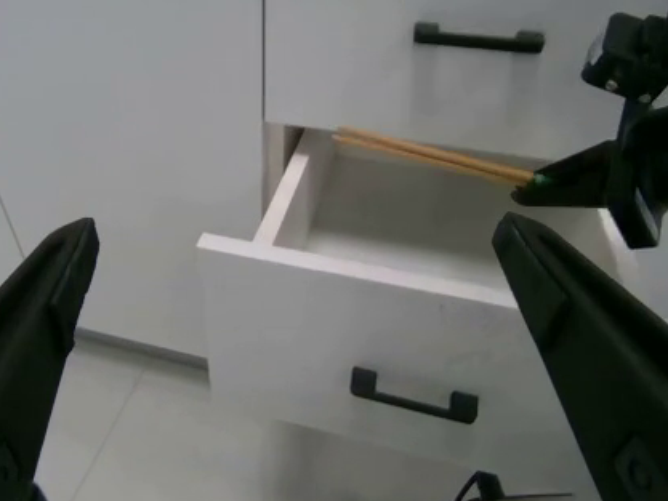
Question: From this vantage point, how far off is the point at <313, 364>?
a) 0.26 m b) 0.45 m
Answer: b

Question: How far would I have to move to get from the point at <521, 125> to the point at <217, 175> in a straight line?
a) 0.67 m b) 0.31 m c) 1.43 m
Answer: b

Question: does the camera sit more than 0.91 m from the point at <217, 175>
a) No b) Yes
Answer: a

